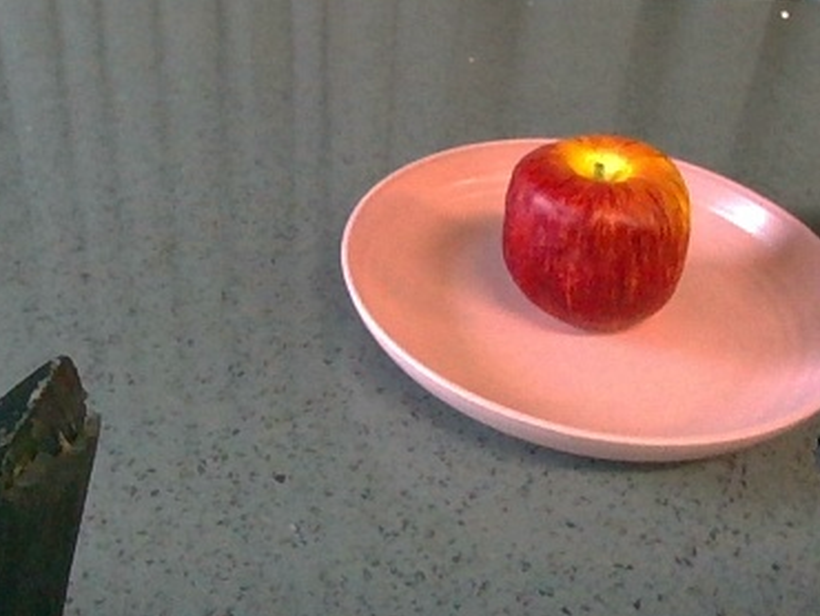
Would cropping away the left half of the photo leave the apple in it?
yes

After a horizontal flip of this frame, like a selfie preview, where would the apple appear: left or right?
left

